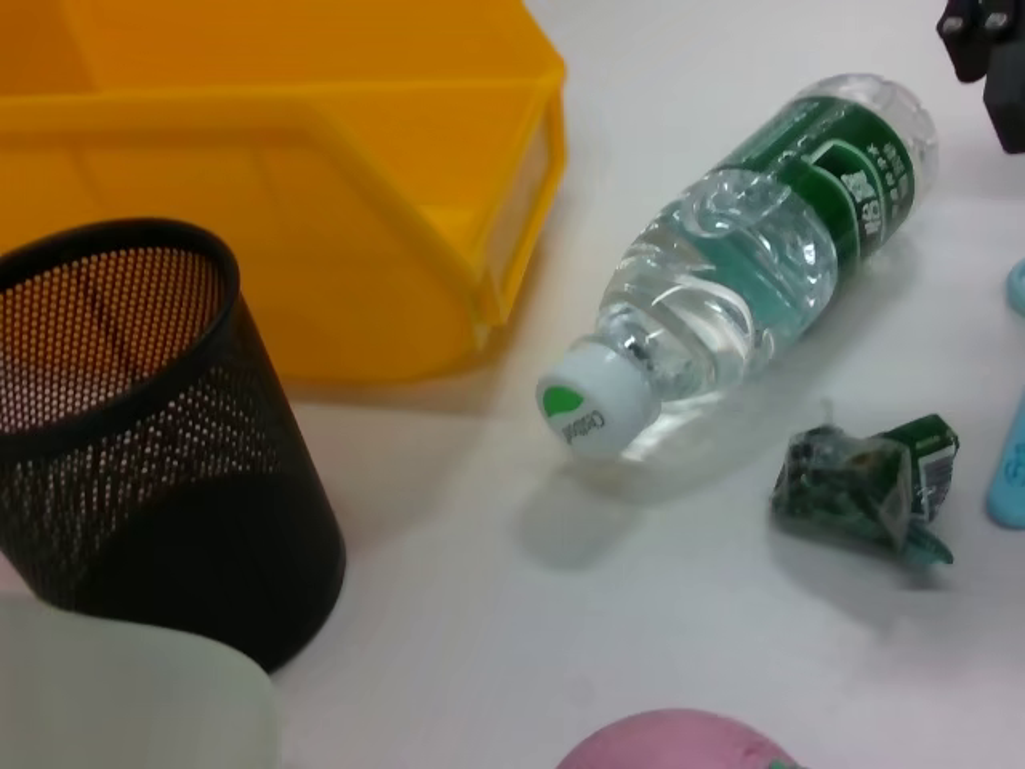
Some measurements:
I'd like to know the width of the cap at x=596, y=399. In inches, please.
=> 1.2 in
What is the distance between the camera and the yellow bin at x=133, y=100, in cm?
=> 27.6 cm
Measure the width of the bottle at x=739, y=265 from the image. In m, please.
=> 0.058 m
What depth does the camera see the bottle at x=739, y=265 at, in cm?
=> 29.3 cm
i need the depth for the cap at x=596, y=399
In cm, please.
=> 27.5 cm
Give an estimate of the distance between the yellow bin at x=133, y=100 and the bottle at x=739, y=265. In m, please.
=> 0.181 m
